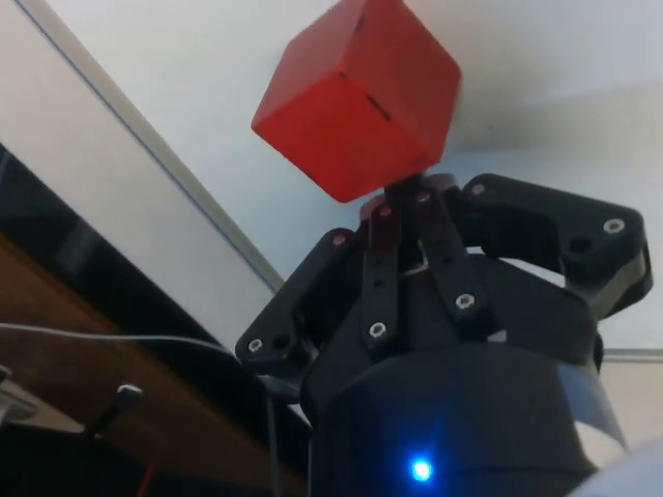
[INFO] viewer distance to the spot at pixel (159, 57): 295 millimeters
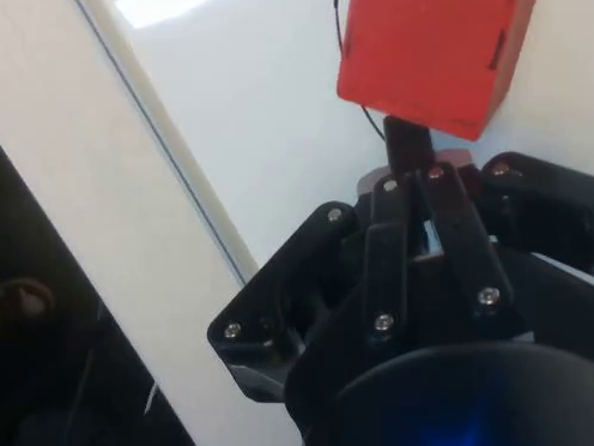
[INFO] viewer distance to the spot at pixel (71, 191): 427 millimeters
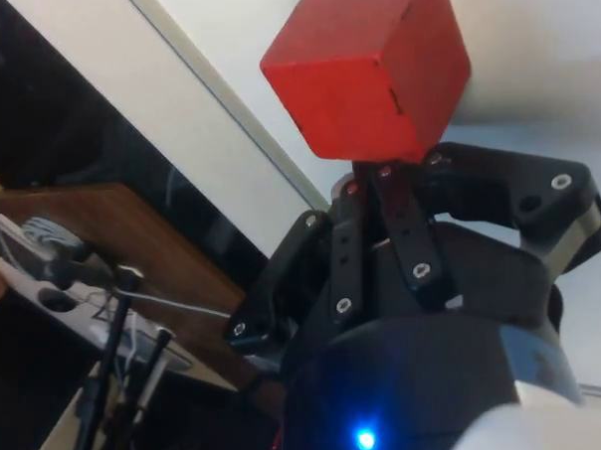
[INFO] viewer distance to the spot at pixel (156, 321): 1056 millimeters
